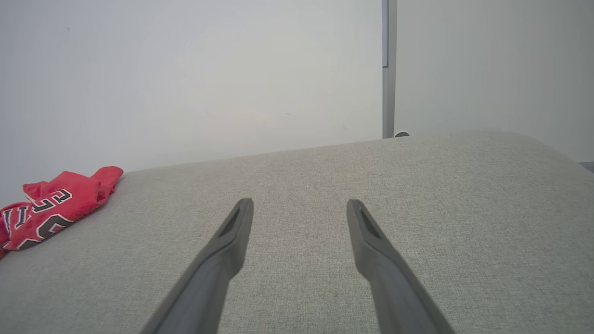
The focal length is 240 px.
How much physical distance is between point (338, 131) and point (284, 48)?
253 mm

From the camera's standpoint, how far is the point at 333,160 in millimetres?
396

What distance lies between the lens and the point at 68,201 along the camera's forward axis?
0.373 m

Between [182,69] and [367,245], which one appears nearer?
[367,245]

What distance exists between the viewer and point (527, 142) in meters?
0.371

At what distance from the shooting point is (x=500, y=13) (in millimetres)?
497

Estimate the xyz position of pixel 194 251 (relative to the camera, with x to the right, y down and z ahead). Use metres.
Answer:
(-0.118, 0.098, 0.274)

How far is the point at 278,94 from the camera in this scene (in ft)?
2.045

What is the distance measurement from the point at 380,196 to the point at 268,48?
457mm

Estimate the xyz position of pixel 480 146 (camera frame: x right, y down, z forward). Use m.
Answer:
(0.293, -0.033, 0.376)

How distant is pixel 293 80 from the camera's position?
0.604 m

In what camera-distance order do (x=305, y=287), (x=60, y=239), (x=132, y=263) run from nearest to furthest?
1. (x=305, y=287)
2. (x=132, y=263)
3. (x=60, y=239)

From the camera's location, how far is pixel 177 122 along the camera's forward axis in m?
0.684

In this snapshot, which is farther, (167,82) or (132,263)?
(167,82)

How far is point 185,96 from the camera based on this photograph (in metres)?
0.646

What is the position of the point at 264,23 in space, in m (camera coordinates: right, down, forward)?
(-0.076, -0.333, 0.545)

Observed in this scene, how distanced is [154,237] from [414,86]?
24.84 inches

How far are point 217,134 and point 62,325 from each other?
530mm

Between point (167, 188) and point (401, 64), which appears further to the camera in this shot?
point (401, 64)

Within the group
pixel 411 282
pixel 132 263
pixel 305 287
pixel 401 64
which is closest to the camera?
pixel 411 282

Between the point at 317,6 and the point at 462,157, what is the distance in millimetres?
430

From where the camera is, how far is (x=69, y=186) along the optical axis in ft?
1.282

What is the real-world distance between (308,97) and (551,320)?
1.861 feet
